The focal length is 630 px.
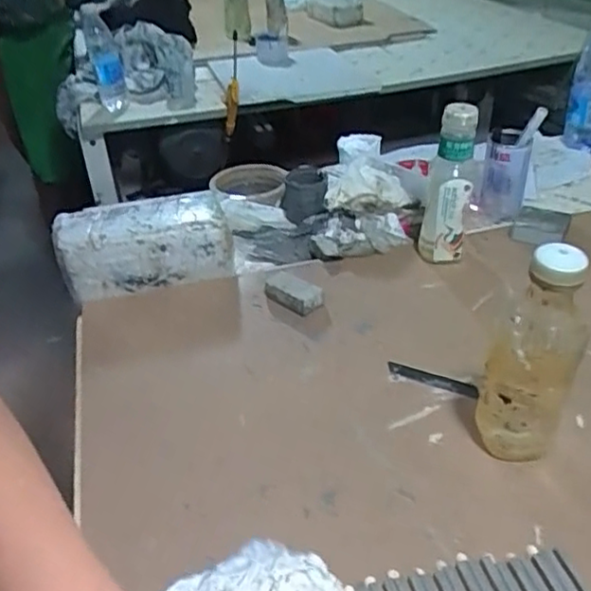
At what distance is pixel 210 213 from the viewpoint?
0.829 m

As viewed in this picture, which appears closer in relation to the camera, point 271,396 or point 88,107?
point 271,396

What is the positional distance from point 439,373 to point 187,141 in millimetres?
991

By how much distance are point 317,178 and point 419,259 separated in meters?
0.216

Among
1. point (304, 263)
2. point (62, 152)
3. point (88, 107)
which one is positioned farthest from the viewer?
point (62, 152)

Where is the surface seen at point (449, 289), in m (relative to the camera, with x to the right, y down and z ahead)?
(0.199, -0.008, 0.818)

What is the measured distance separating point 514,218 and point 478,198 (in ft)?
0.364

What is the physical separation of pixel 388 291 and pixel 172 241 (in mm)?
286

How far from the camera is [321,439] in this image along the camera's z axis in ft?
2.013

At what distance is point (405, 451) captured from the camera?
0.599 meters

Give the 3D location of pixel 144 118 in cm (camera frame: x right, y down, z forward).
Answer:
(-33.8, -39.5, 141.4)

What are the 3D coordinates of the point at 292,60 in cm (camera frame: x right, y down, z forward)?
(-0.8, -59.9, 160.8)

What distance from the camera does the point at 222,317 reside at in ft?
2.569

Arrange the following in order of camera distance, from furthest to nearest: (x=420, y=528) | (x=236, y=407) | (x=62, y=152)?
(x=62, y=152) → (x=236, y=407) → (x=420, y=528)

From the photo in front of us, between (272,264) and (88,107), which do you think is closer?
(272,264)

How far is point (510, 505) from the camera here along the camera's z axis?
0.542m

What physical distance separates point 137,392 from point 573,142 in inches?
36.47

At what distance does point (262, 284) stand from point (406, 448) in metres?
0.303

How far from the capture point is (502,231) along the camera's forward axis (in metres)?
0.919

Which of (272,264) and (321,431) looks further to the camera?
(272,264)

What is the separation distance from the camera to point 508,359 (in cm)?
52.0

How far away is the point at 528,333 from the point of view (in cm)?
49.9

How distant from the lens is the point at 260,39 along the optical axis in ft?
5.585
